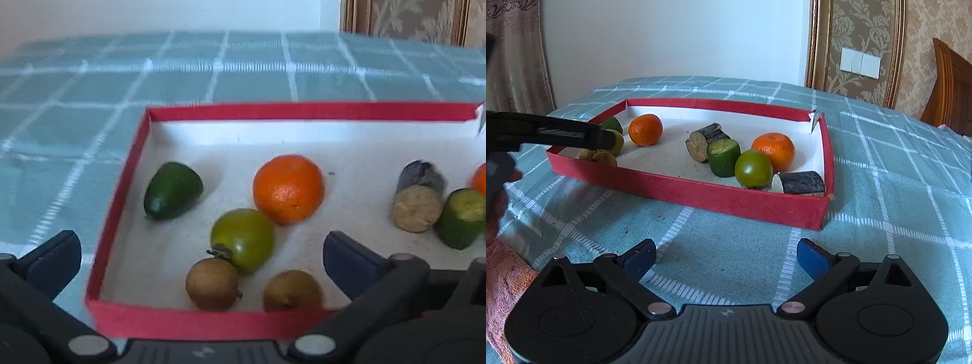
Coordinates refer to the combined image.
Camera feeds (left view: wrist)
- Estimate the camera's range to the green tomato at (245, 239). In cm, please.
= 19.0
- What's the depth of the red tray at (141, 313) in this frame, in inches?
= 5.8
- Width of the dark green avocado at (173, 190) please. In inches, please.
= 1.6
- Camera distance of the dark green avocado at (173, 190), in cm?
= 22.9
